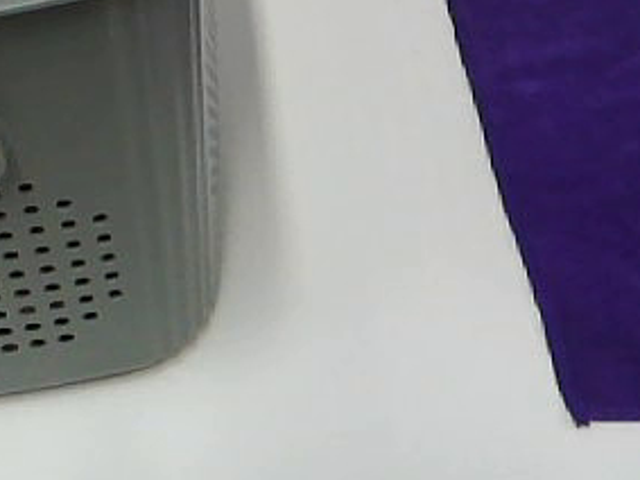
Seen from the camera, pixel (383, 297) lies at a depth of 46 centimeters.
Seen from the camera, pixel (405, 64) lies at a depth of 56 centimeters.
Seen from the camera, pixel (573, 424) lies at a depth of 42 centimeters.
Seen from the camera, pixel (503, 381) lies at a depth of 44 centimeters.
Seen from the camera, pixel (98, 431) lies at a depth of 42 centimeters.
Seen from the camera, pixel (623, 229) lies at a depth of 49 centimeters.
